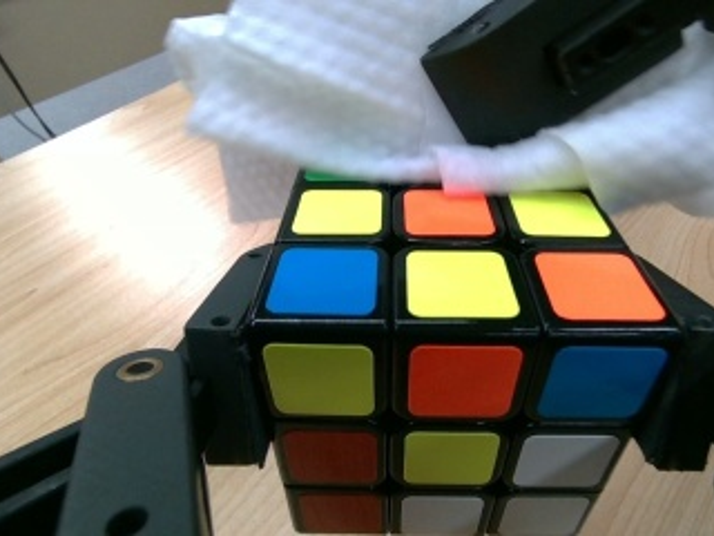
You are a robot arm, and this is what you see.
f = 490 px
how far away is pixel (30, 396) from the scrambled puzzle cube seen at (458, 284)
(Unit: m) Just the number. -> 0.243
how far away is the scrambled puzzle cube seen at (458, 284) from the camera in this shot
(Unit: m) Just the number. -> 0.061
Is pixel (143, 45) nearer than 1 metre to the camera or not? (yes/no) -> No
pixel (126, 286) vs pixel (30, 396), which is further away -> pixel (126, 286)
